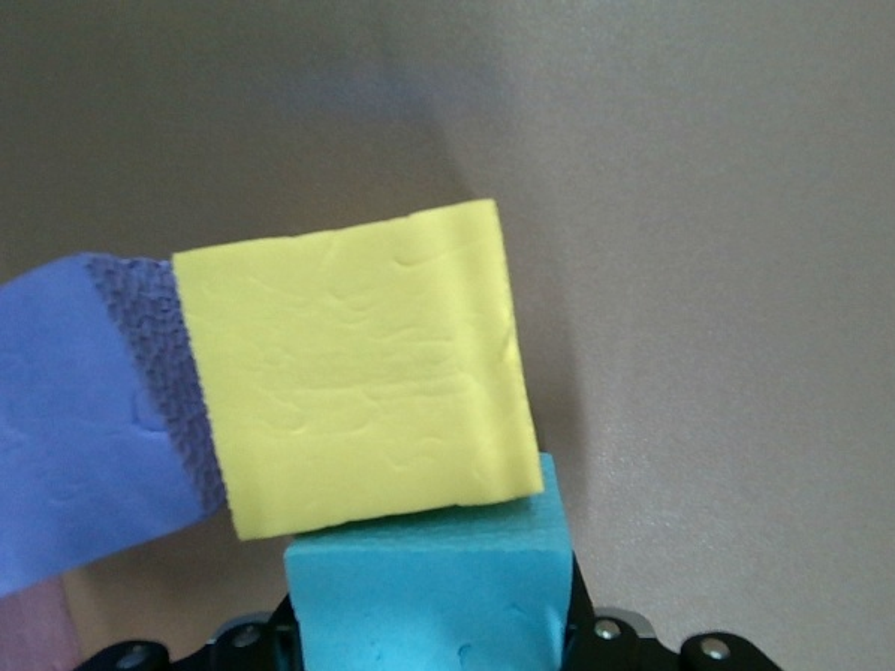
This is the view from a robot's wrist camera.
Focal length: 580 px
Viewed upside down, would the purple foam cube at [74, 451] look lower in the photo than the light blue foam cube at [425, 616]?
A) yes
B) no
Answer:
A
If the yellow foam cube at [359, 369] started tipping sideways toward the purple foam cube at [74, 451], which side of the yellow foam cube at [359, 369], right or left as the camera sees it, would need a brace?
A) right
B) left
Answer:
B
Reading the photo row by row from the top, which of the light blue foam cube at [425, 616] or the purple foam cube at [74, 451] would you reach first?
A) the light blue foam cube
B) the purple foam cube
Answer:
B
